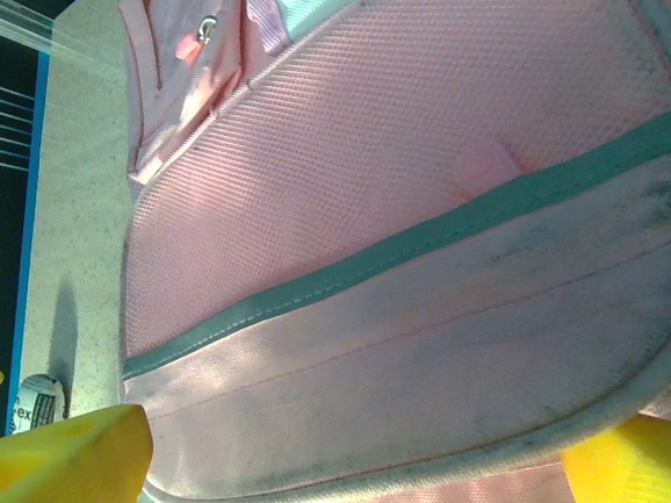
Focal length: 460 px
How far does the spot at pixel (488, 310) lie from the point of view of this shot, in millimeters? About 112 mm
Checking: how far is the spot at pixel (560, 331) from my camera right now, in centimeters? About 9.8 cm
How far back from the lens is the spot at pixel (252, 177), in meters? About 0.172 m
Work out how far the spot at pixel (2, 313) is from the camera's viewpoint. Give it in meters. About 0.650 m
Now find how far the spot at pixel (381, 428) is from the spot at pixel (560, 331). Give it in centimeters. About 4.9 cm
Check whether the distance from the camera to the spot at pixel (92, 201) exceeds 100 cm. No
